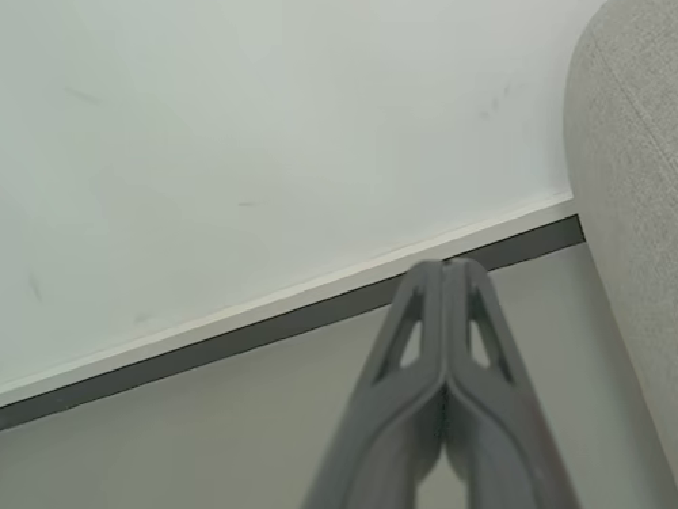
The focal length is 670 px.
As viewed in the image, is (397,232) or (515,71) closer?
(515,71)

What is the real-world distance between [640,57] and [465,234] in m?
0.395

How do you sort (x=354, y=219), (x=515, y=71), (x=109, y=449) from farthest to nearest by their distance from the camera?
(x=109, y=449), (x=354, y=219), (x=515, y=71)

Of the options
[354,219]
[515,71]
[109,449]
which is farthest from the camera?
[109,449]

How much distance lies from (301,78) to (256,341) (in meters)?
0.363

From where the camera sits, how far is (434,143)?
66.1 centimetres

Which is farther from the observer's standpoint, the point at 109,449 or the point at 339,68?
the point at 109,449

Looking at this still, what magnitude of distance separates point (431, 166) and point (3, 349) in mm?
599

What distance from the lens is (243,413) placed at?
795mm

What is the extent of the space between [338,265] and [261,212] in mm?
109

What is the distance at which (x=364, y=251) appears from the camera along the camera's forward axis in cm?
76.0

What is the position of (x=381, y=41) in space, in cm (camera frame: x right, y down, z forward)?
(3.8, -19.5, 59.7)

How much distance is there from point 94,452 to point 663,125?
0.795 meters

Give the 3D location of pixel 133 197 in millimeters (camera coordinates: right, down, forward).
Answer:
(-213, -60, 731)

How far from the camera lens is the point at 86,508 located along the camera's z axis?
0.806 metres

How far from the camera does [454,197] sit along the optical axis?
27.60 inches

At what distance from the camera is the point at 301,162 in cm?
68.9

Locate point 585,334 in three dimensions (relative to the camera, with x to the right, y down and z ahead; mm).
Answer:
(247, 82, 635)

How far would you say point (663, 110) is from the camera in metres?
0.299

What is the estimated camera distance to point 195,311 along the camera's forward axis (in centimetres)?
83.5

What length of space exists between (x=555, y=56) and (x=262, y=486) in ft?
1.715

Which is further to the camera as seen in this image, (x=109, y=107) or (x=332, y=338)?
(x=332, y=338)

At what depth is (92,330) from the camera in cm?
86.6
